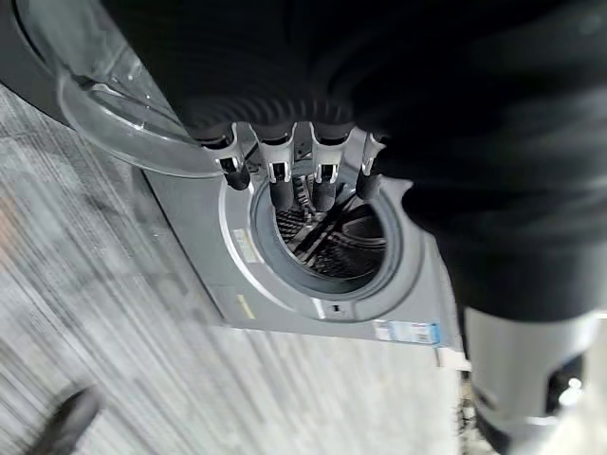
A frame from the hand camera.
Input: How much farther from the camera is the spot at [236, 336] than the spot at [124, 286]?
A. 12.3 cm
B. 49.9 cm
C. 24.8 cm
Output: C.
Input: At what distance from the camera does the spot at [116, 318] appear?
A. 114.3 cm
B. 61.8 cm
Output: B.
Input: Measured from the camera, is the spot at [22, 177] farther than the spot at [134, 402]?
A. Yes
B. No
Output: B.
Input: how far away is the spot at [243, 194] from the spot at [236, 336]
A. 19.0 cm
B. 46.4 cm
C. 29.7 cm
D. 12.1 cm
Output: B.
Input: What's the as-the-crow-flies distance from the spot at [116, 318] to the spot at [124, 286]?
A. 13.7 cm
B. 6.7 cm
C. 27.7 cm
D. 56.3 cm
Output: B.
